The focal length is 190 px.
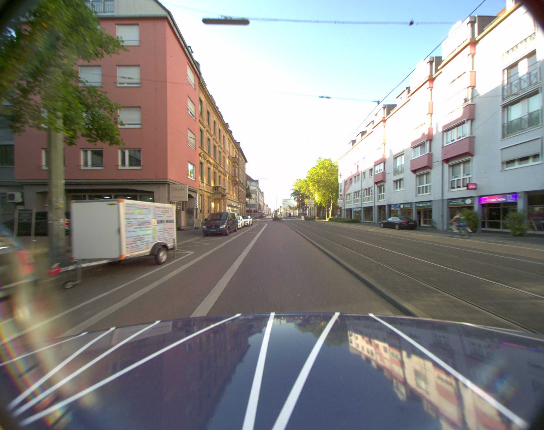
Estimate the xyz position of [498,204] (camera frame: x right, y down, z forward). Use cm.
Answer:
(1689, -92, 1432)

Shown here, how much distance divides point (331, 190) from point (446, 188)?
32.4 meters

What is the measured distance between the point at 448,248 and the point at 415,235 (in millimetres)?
9936

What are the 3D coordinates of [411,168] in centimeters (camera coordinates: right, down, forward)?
(1691, -593, 2339)

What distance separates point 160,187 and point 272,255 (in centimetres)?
1120

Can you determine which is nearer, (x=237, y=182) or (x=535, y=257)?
(x=535, y=257)

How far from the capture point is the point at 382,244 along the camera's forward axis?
12.1 meters

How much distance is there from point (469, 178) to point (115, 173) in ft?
94.3

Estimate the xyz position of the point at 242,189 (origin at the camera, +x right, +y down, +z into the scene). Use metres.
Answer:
(-7.74, -7.03, 48.82)

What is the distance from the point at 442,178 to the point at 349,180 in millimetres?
24140

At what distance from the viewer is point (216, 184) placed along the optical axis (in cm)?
2680

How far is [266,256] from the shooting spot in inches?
300

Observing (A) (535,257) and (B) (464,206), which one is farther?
(B) (464,206)

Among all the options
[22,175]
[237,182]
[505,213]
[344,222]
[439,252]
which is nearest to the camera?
[439,252]

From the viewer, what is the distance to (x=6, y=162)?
54.7 feet

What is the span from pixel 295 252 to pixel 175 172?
37.6 feet

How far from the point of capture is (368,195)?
3409 cm

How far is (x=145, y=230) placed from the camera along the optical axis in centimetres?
584

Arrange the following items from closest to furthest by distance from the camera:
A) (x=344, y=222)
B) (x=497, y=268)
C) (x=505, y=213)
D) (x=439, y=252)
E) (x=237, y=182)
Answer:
(x=497, y=268), (x=439, y=252), (x=505, y=213), (x=237, y=182), (x=344, y=222)

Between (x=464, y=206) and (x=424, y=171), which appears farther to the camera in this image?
(x=424, y=171)

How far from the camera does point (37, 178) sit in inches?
545

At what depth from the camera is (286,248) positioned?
11.0 metres

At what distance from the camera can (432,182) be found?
20.2 metres
